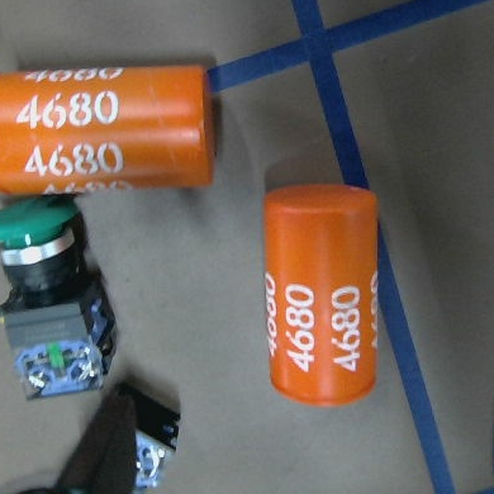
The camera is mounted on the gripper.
### If someone named the wrong side of the green-capped button at <31, 222> for the orange cylinder at <321, 227> from the camera's view, which side would the error say: left or right?
left

### Seen by the camera, which item is not farther left, the green-capped button at <31, 222> or the orange cylinder at <321, 227>?
the orange cylinder

